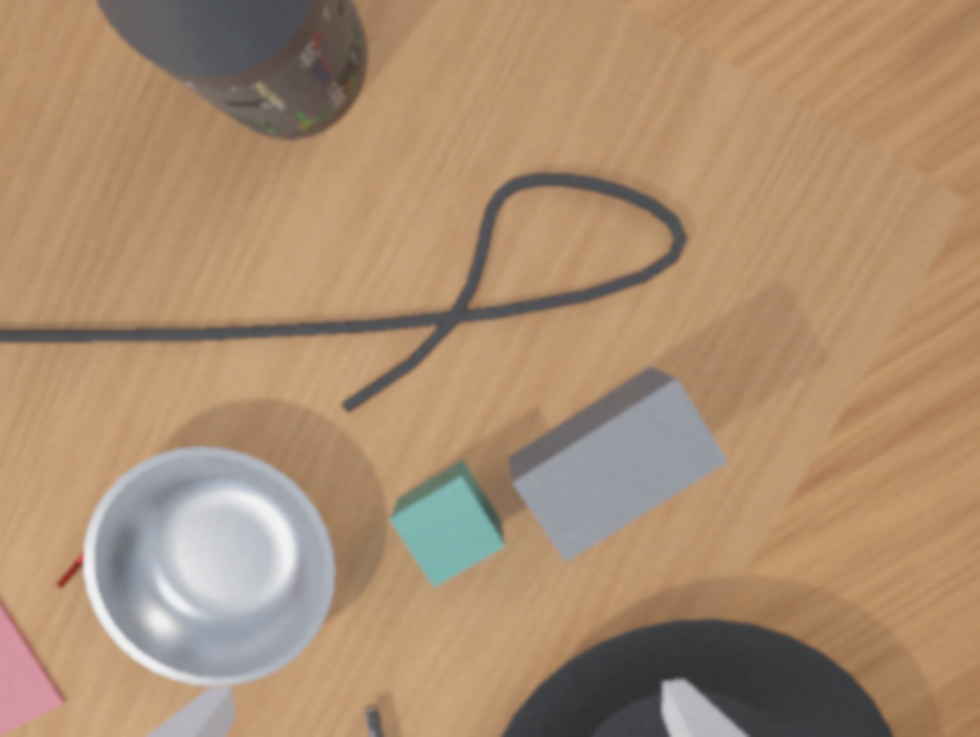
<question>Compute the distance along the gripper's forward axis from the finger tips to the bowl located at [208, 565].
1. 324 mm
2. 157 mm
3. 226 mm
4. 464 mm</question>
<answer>2.</answer>
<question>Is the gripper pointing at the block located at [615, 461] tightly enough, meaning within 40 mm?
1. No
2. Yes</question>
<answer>1.</answer>
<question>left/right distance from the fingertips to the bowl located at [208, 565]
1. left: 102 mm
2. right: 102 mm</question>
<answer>1.</answer>
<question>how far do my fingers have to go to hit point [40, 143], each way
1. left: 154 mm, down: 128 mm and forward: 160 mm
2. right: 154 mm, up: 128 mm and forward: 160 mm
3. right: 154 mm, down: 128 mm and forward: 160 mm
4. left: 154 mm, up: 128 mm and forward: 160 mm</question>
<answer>4.</answer>
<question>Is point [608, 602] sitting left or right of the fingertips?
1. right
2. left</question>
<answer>1.</answer>
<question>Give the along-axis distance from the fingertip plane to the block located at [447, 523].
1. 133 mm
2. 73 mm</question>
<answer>1.</answer>
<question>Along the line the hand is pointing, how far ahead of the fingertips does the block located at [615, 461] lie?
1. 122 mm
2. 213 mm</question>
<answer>1.</answer>
